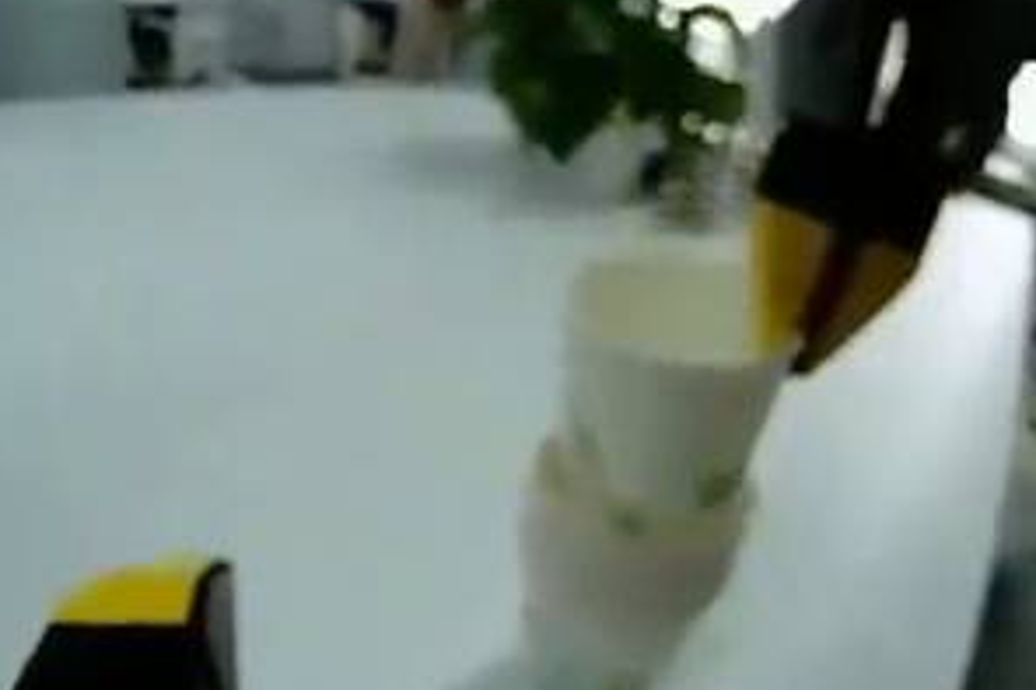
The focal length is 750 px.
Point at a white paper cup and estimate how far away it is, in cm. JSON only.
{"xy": [666, 376], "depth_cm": 17.7}
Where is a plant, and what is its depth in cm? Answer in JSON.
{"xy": [589, 50], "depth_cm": 79.1}
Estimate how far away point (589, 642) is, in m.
0.22
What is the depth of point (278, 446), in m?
0.35
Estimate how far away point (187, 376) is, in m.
0.38
